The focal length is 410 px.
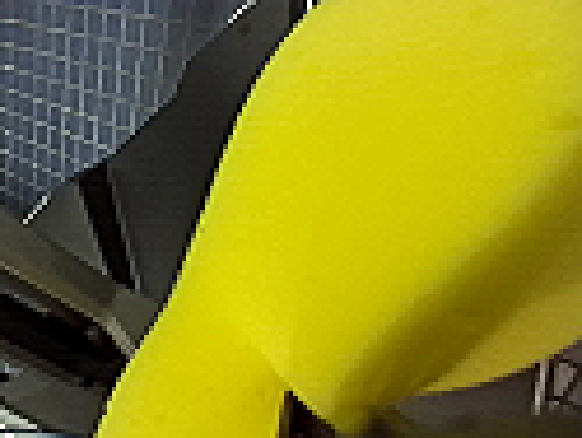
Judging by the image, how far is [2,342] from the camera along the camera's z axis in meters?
0.23

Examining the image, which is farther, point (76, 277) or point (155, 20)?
point (155, 20)

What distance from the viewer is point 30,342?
0.799ft

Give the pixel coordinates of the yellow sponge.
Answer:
(421, 212)

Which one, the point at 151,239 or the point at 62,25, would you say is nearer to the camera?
the point at 151,239

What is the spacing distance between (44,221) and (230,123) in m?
0.32

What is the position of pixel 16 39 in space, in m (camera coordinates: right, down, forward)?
(-0.636, -0.416, 0.886)

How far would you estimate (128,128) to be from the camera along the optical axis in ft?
2.55

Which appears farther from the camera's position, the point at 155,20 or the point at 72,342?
the point at 155,20

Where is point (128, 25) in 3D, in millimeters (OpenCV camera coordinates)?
(-303, -359, 731)

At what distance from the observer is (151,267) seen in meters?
0.47

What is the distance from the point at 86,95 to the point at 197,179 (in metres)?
0.56

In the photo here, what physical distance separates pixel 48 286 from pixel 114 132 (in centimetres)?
62.3

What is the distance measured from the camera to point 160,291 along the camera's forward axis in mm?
457

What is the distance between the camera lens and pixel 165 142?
1.433 feet

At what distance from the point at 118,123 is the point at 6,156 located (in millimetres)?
437

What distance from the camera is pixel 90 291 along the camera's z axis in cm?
26.7

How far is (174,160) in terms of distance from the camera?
1.412ft
